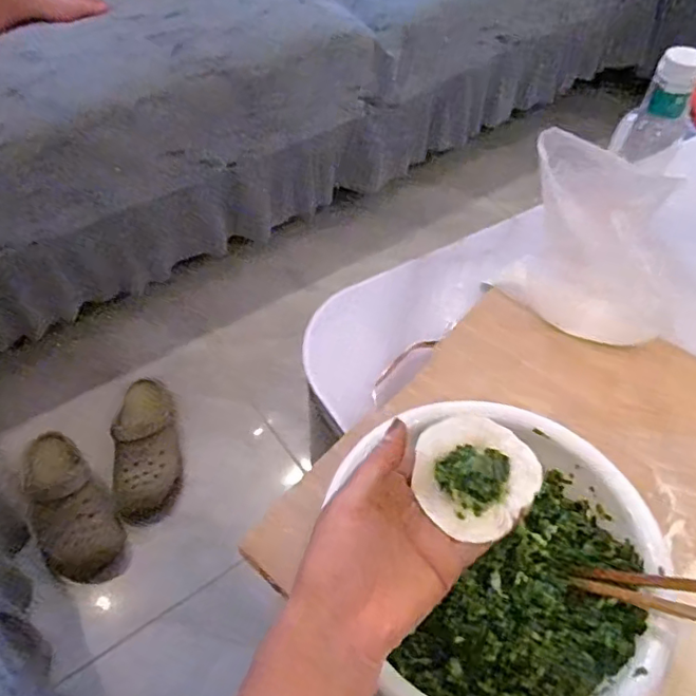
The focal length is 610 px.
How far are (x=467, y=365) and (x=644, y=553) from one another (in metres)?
0.228

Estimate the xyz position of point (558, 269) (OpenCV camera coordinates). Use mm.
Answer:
(196, -73, 576)

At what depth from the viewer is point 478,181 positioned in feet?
5.394

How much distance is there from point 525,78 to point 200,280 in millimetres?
981

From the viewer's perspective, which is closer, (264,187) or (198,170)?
(198,170)

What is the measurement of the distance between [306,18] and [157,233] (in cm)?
52.3

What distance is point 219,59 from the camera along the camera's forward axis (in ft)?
3.548

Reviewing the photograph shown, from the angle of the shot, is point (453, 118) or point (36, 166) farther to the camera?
point (453, 118)

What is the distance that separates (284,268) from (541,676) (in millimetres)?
1188

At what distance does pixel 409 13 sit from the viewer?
127.9 centimetres

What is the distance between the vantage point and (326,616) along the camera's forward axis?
29.9 cm

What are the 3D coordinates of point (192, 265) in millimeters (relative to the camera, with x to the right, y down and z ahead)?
(-336, -178, 1305)

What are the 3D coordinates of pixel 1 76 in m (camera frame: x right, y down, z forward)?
(-0.630, -0.494, 1.089)

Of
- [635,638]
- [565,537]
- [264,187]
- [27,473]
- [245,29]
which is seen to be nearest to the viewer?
[635,638]

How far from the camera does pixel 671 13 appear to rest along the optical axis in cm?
157.4

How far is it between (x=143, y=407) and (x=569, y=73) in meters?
1.382

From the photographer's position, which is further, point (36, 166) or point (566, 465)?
point (36, 166)

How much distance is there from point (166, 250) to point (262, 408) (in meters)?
0.382

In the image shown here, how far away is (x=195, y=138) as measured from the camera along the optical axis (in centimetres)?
114.4

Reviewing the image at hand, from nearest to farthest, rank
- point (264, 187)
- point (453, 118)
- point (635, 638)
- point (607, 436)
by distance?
1. point (635, 638)
2. point (607, 436)
3. point (264, 187)
4. point (453, 118)

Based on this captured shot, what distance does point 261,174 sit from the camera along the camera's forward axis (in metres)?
1.282

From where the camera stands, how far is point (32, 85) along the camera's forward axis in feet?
3.719

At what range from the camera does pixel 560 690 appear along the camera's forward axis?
360mm
